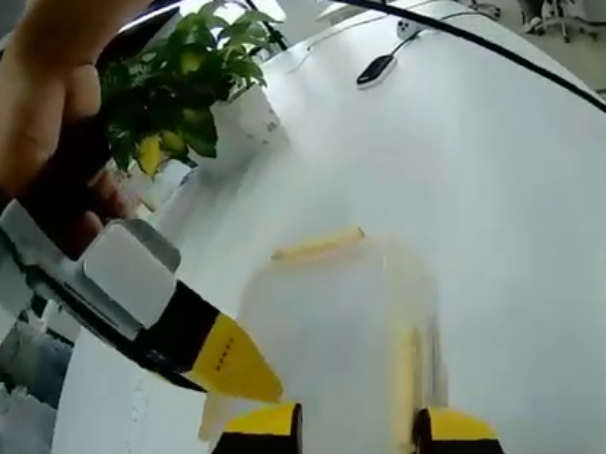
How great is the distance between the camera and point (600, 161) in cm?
16.3

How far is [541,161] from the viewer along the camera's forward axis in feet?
0.665

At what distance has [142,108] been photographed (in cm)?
40.6

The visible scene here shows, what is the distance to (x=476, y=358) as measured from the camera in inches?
5.79

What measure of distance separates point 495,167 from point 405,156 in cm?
10.1

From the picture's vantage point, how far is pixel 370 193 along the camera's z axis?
30.0cm

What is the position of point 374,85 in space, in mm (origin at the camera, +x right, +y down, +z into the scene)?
(113, -250, 489)

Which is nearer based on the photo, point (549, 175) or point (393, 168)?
point (549, 175)

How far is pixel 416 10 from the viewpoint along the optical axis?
0.841 m

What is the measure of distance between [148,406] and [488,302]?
1.268 ft

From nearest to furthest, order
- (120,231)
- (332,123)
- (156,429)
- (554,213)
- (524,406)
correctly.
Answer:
(120,231) → (524,406) → (554,213) → (156,429) → (332,123)

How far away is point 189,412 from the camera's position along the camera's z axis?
256mm

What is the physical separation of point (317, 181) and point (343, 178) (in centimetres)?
4.0

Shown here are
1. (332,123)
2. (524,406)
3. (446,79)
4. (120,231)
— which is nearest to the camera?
(120,231)

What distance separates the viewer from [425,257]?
215 millimetres

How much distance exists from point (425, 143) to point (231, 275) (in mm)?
262

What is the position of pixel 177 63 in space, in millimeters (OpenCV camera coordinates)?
(-204, -253, 402)

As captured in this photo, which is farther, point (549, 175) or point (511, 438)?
point (549, 175)

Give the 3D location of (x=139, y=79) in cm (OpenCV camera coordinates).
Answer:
(-25.4, -22.4, 37.9)

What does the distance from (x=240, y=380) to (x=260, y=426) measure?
0.075 ft

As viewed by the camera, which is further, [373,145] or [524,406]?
[373,145]

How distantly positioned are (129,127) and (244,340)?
1.464ft

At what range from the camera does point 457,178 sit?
0.809 feet
